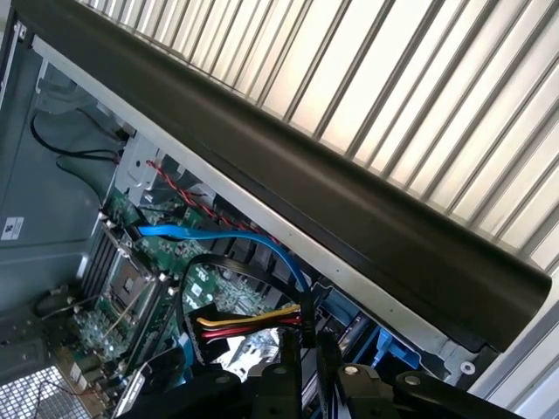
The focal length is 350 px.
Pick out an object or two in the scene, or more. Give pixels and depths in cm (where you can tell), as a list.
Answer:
- yellow-red-black power cable (247, 320)
- blue data cable (225, 235)
- black case wall (349, 201): 15.2 cm

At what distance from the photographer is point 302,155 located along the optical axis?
0.17m

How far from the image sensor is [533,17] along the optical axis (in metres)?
0.25

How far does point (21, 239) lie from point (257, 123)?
1.241ft

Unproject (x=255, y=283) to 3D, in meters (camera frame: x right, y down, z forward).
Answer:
(-0.018, 0.054, 0.265)

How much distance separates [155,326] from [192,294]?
6.1 centimetres

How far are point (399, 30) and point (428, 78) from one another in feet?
0.17

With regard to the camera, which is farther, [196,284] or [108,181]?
[108,181]

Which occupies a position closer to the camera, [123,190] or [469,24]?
[469,24]

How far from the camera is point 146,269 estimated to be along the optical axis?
1.406 ft

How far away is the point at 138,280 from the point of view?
1.443ft

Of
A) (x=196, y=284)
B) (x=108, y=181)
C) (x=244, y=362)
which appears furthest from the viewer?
(x=108, y=181)

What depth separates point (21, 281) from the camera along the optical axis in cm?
44.1

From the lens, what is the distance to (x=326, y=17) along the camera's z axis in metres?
0.33

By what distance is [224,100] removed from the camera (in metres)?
0.19

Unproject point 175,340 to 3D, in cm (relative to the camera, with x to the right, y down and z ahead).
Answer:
(-12.3, 15.0, 40.6)

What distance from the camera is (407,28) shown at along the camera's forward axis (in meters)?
0.30

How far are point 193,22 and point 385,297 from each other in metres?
0.41
